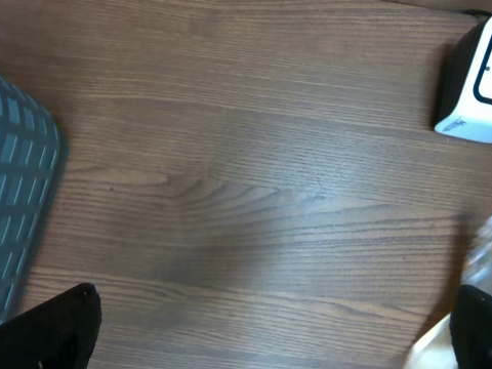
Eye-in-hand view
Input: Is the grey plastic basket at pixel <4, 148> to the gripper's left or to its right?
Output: left
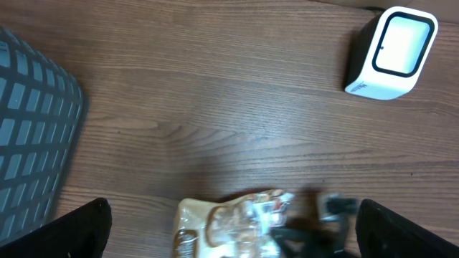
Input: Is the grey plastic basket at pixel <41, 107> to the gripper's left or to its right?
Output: left
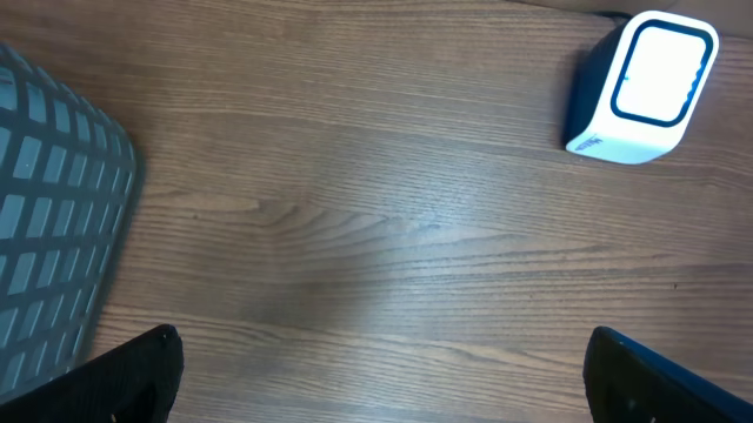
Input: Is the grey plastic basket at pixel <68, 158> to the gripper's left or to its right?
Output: left
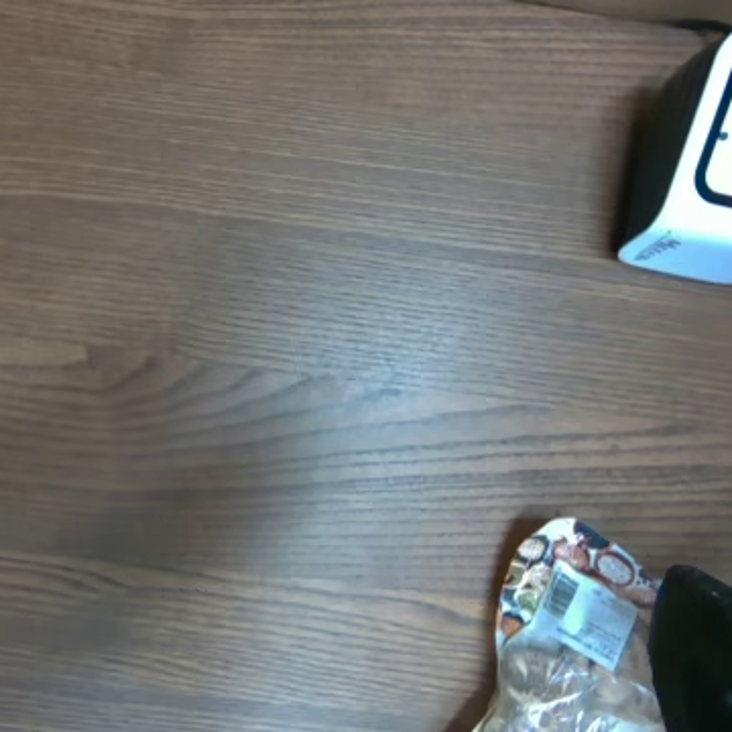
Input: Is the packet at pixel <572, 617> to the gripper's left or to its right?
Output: right
